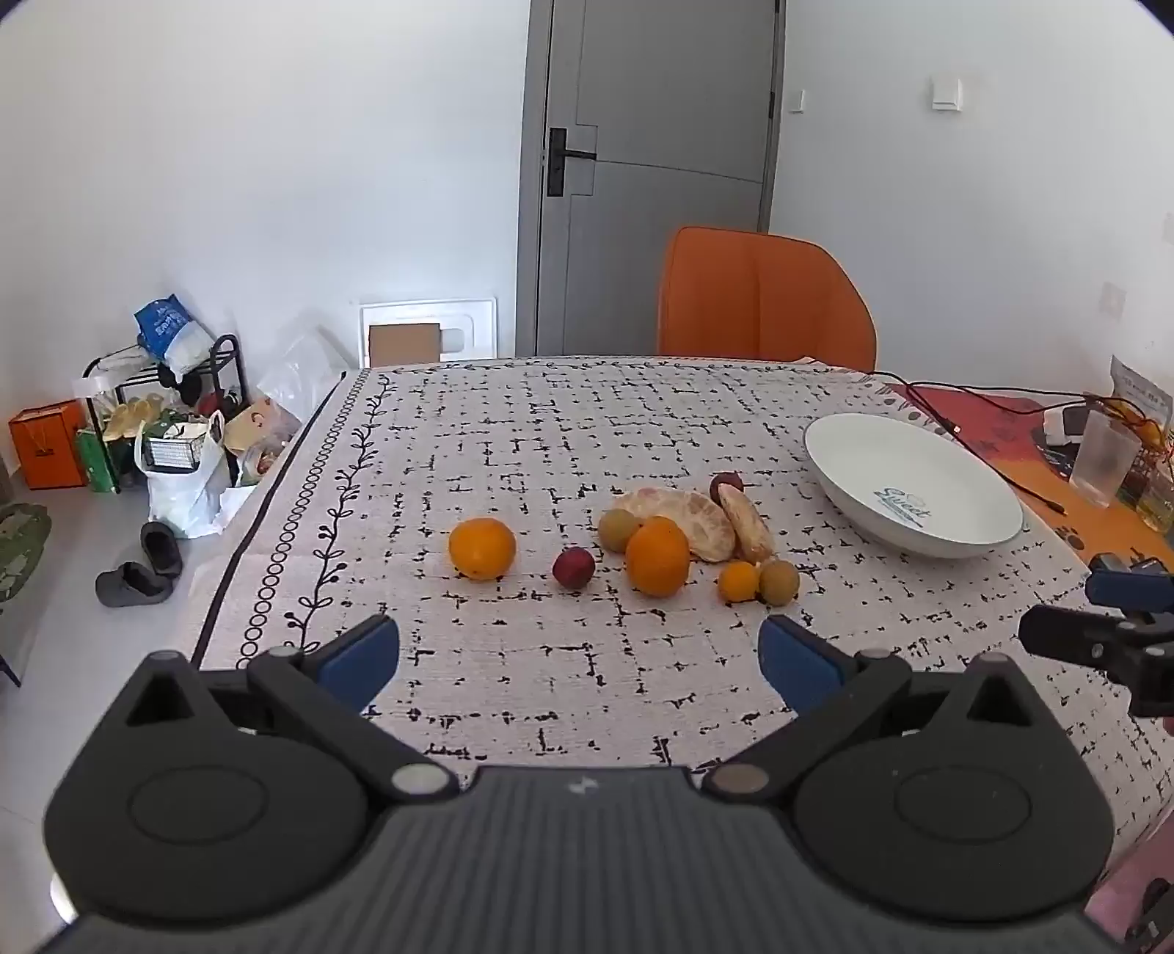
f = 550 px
Query: Could you tell me the width of the orange at (483,548)?
Options: 7.6 cm | 3.8 cm
Result: 3.8 cm
